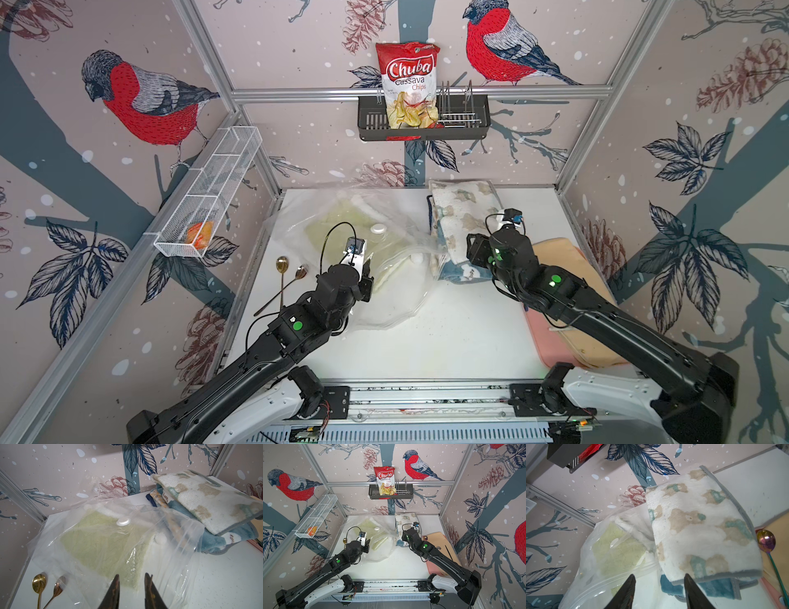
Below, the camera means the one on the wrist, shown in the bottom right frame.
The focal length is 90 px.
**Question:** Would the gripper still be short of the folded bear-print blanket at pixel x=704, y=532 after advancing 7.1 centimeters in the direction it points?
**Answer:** yes

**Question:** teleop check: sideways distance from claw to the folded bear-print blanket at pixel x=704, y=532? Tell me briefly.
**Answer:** Best guess: 9.5 centimeters right.

